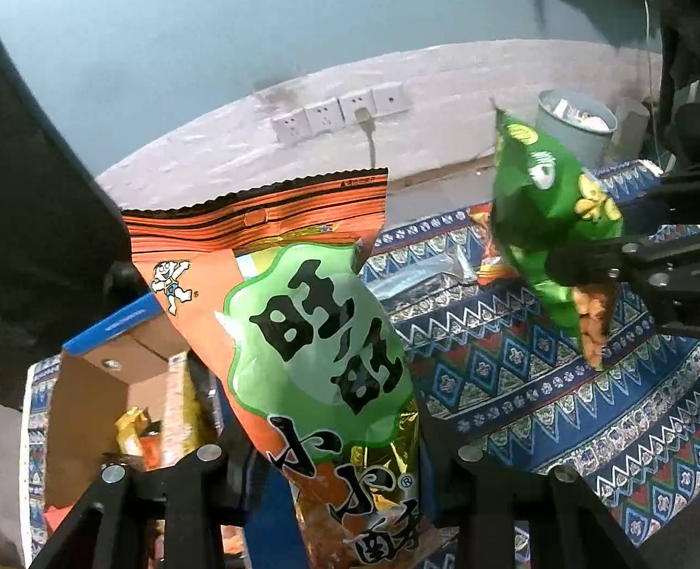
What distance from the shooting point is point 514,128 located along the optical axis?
123mm

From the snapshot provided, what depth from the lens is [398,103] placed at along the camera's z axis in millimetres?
757

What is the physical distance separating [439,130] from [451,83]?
5.83 inches

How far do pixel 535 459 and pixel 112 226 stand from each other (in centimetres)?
100.1

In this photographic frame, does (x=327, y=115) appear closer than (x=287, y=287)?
No

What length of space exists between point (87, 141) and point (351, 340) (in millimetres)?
917

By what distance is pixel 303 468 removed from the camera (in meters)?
0.071

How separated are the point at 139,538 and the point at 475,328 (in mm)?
304

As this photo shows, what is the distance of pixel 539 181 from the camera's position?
0.098 m

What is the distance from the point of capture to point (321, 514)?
0.236ft

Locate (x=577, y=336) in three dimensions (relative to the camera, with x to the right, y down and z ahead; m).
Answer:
(0.116, 0.024, 0.139)

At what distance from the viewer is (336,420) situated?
74 millimetres

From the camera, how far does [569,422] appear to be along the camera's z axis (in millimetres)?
230

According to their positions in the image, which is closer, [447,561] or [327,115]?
[447,561]

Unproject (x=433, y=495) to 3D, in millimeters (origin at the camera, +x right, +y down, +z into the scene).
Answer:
(20, 48, 63)

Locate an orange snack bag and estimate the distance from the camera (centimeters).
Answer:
[286,329], 7.5 centimeters

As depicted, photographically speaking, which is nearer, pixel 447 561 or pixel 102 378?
pixel 447 561

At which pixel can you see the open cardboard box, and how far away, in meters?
[91,399], 0.276 meters

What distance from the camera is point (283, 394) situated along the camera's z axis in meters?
0.072

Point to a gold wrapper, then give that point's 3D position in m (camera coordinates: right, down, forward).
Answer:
(134,426), at (-0.233, 0.151, 0.280)
